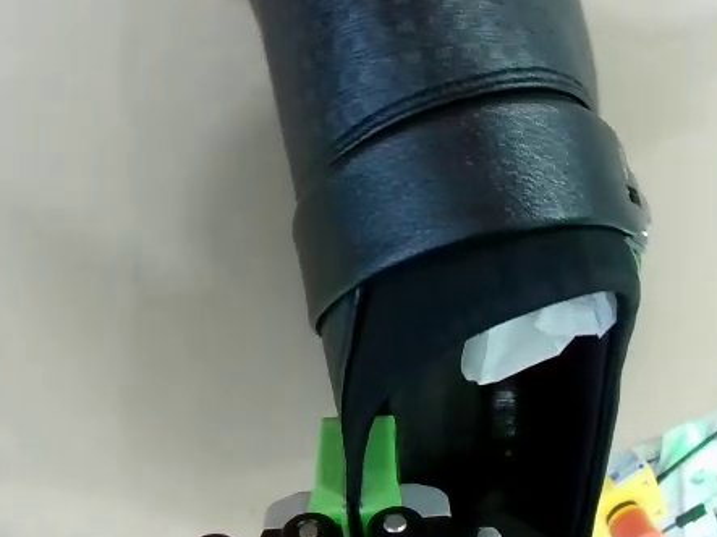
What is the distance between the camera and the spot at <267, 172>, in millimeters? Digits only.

192

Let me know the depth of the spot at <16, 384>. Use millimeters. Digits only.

213

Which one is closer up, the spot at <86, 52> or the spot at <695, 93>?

spot at <86, 52>

